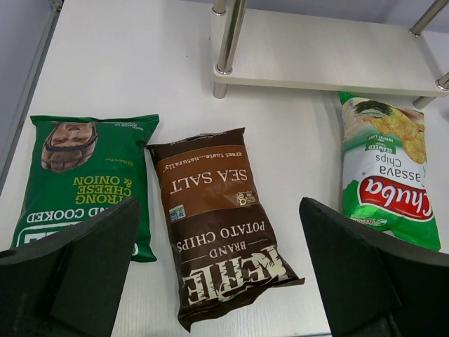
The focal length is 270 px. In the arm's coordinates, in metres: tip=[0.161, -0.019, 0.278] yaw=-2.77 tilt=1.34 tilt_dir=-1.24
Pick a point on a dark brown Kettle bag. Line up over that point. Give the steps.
Dark brown Kettle bag: pixel (217, 217)
Where the gripper would land: (197, 265)
Offset right in the image ≈ 0.024 m
Offset up in the image ≈ 0.061 m
Image right, in the arm's axes = (cos(yaw), sin(yaw)) = (cos(-2.77), sin(-2.77)) = (-0.932, -0.363)
Image up, in the arm's axes = (-sin(yaw), cos(yaw)) = (0.363, -0.932)
Move = offset right × image right + offset up × image up = 0.024 × (-0.932, -0.363) + 0.061 × (0.363, -0.932) = (0.000, -0.066) m
Goal = tip + move = (0.161, -0.019) + (0.000, -0.066) = (0.161, -0.085) m
Length of the move = √(0.000² + (-0.066)²) = 0.066 m
Lined up to begin with (within 0.02 m)? 0.066 ≥ 0.02, so no
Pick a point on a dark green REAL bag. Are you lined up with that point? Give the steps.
Dark green REAL bag: pixel (81, 182)
Where the gripper would land: (197, 265)
Offset right in the image ≈ -0.154 m
Offset up in the image ≈ 0.092 m
Image right, in the arm's axes = (cos(yaw), sin(yaw)) = (cos(-2.77), sin(-2.77)) = (-0.932, -0.363)
Image up, in the arm's axes = (-sin(yaw), cos(yaw)) = (0.363, -0.932)
Move = offset right × image right + offset up × image up = -0.154 × (-0.932, -0.363) + 0.092 × (0.363, -0.932) = (0.177, -0.030) m
Goal = tip + move = (0.161, -0.019) + (0.177, -0.030) = (0.338, -0.049) m
Length of the move = √(0.177² + (-0.030)²) = 0.180 m
Lined up (within 0.02 m)? 0.180 ≥ 0.02, so no
